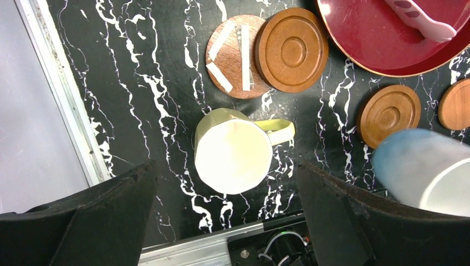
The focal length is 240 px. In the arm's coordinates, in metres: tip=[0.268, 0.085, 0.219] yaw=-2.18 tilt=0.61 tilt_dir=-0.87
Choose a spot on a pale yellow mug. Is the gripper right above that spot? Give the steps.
Pale yellow mug: pixel (235, 141)
Where the gripper would land: (211, 125)
Error right in the image ≈ 0.024 m
Error up in the image ≈ -0.016 m
Image right, in the arm's axes = (cos(yaw), sin(yaw)) = (cos(-2.18), sin(-2.18)) = (-0.572, -0.820)
Image up, in the arm's axes = (-sin(yaw), cos(yaw)) = (0.820, -0.572)
Move = error right × image right + error up × image up = 0.024 × (-0.572, -0.820) + (-0.016) × (0.820, -0.572) = (-0.027, -0.011) m
New position = tip + move = (0.268, 0.085) + (-0.027, -0.011) = (0.241, 0.074) m
Length of the move = √((-0.027)² + (-0.011)²) = 0.029 m
Lined up (within 0.02 m)? 0.029 ≥ 0.02, so no
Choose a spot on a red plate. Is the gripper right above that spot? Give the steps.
Red plate: pixel (387, 47)
Where the gripper would land: (211, 125)
Error right in the image ≈ 0.279 m
Error up in the image ≈ 0.085 m
Image right, in the arm's axes = (cos(yaw), sin(yaw)) = (cos(-2.18), sin(-2.18)) = (-0.572, -0.820)
Image up, in the arm's axes = (-sin(yaw), cos(yaw)) = (0.820, -0.572)
Move = error right × image right + error up × image up = 0.279 × (-0.572, -0.820) + 0.085 × (0.820, -0.572) = (-0.090, -0.277) m
New position = tip + move = (0.268, 0.085) + (-0.090, -0.277) = (0.178, -0.192) m
Length of the move = √((-0.090)² + (-0.277)²) = 0.291 m
Lined up (within 0.02 m)? 0.291 ≥ 0.02, so no
